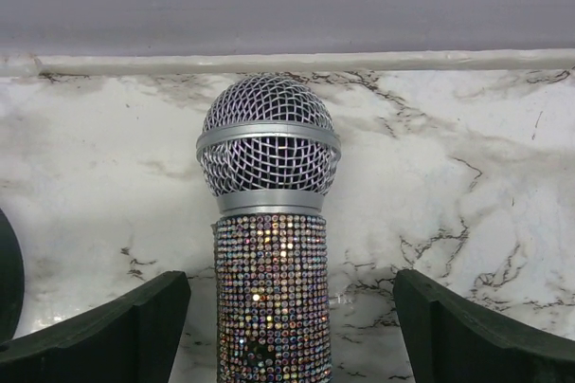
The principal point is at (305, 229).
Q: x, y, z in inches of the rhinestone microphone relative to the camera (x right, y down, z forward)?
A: (-0.4, -1.0, 4.5)
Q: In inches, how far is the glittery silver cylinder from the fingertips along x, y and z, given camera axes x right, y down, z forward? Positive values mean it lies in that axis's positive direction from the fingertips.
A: (-0.1, 1.0, -1.5)
